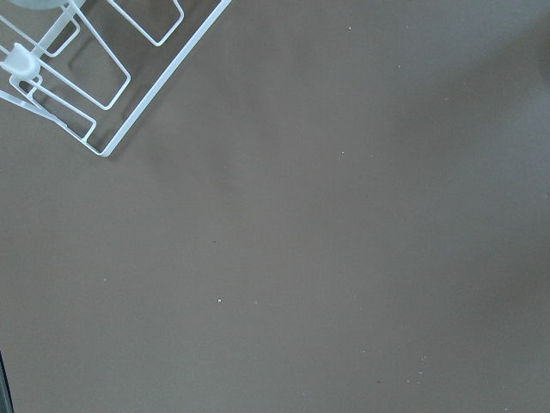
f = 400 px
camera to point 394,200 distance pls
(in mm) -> Approx. 420 millimeters.
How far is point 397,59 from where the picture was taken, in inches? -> Approx. 16.8 inches.
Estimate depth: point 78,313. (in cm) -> Approx. 42.5 centimeters.
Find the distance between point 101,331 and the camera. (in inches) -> Approx. 16.7 inches.
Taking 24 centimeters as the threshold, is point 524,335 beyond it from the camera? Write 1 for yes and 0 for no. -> 1
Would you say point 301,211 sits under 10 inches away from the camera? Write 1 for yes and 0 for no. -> 0
